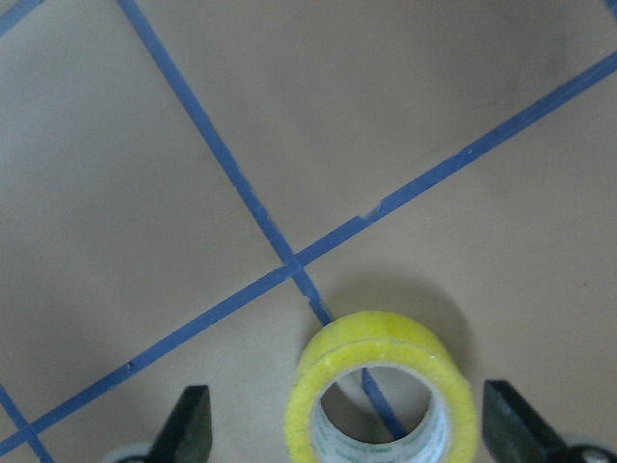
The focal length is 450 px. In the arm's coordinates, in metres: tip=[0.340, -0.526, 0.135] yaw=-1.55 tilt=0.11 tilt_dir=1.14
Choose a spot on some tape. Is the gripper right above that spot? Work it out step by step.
Tape: at (362, 340)
Going straight down, the gripper lands at: (350, 304)
Offset right in the picture ≈ 0.008 m
Offset up in the picture ≈ -0.010 m
Picture right, in the arm's axes = (cos(yaw), sin(yaw)) = (cos(-1.55), sin(-1.55)) = (0.021, -1.000)
Picture up, in the arm's axes = (-sin(yaw), cos(yaw)) = (1.000, 0.021)
Move = offset right × picture right + offset up × picture up = 0.008 × (0.021, -1.000) + (-0.010) × (1.000, 0.021) = (-0.010, -0.008) m
Goal = tip + move = (0.340, -0.526) + (-0.010, -0.008) = (0.330, -0.534) m
Length of the move = √((-0.010)² + (-0.008)²) = 0.013 m
Lined up (within 0.02 m)? 0.013 < 0.02, so yes
